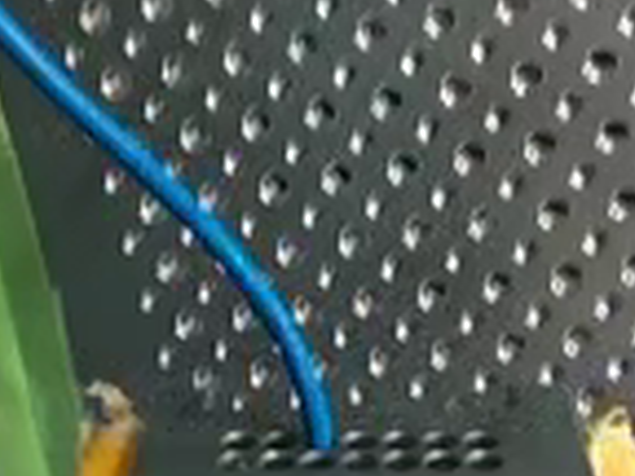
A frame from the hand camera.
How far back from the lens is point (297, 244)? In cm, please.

40.1 cm

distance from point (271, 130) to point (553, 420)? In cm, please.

27.4 cm

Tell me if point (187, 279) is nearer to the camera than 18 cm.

No

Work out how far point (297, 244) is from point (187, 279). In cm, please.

3.8 cm

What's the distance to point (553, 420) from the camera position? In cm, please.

12.0 cm

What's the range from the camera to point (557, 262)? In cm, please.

37.7 cm

